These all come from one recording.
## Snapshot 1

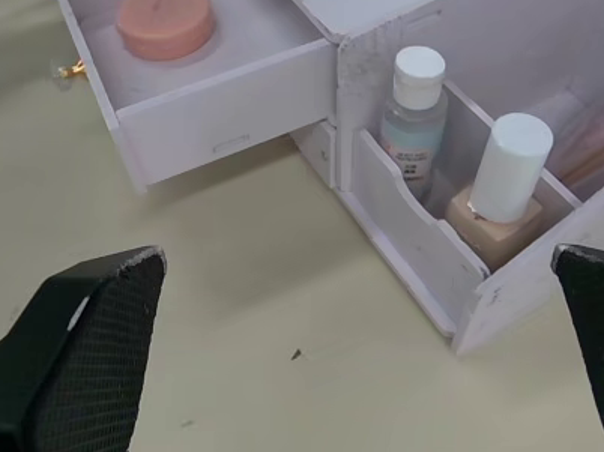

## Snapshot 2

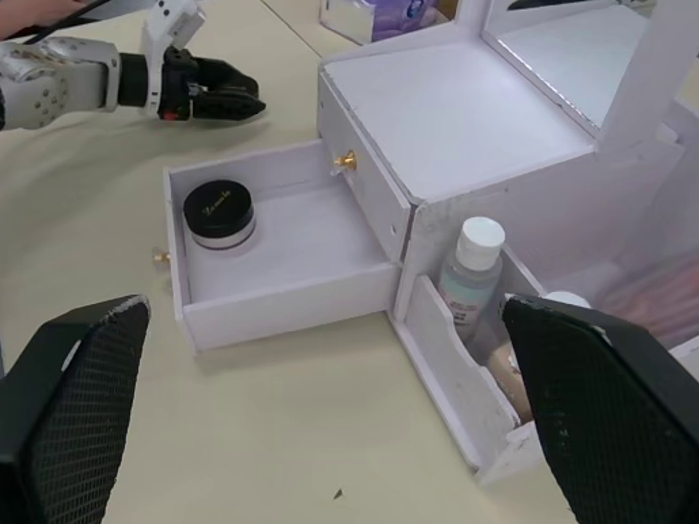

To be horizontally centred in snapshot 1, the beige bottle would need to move left.
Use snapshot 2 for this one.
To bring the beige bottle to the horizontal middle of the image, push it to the left.
